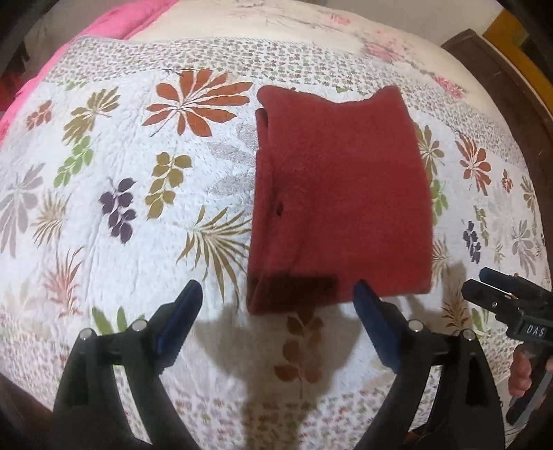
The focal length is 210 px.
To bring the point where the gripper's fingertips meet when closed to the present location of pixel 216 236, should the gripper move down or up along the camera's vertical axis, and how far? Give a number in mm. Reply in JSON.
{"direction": "up", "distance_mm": 26}

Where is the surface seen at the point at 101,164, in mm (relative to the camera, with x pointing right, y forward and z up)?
(-253, 218, 91)

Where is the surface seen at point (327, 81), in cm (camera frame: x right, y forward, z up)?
(9.4, 32.5, 27.5)

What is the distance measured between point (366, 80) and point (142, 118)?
418 mm

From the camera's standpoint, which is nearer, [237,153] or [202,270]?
[202,270]

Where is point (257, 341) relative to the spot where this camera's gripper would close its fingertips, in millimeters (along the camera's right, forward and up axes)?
(-21, 70, -84)

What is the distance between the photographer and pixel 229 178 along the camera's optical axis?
0.24m

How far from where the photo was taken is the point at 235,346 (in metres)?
0.20

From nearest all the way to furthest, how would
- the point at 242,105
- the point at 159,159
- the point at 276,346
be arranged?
1. the point at 276,346
2. the point at 159,159
3. the point at 242,105

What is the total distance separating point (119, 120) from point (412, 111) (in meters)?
0.54

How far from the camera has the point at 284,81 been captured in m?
0.32

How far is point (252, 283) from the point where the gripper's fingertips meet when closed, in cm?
8.4

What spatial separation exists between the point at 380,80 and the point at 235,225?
0.42m

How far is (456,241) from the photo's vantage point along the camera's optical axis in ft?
0.94

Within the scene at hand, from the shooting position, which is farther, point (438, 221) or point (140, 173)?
point (438, 221)

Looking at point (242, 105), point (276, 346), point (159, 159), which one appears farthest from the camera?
point (242, 105)

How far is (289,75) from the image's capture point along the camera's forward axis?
0.33 m

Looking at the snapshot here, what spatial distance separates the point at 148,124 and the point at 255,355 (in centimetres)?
33.1

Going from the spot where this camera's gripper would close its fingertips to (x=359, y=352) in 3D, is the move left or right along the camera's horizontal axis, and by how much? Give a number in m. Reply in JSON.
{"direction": "right", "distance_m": 0.099}

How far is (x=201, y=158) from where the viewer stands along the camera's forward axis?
0.804 feet

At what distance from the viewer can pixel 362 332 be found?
0.720 feet

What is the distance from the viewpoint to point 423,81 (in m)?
0.37

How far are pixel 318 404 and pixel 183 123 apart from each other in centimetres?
40.7

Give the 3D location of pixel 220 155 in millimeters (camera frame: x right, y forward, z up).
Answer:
(-72, 251, 91)

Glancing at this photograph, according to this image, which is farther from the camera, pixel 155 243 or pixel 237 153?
pixel 237 153

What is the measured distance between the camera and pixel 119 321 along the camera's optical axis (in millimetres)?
176

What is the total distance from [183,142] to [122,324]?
239 millimetres
